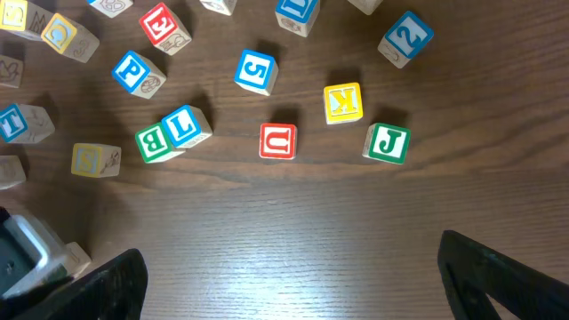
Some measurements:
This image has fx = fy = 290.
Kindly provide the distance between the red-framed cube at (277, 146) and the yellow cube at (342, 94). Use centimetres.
7
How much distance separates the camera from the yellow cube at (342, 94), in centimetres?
24
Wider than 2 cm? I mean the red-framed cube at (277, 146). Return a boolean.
true
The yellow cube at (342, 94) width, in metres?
0.03
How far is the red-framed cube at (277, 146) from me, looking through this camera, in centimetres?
25
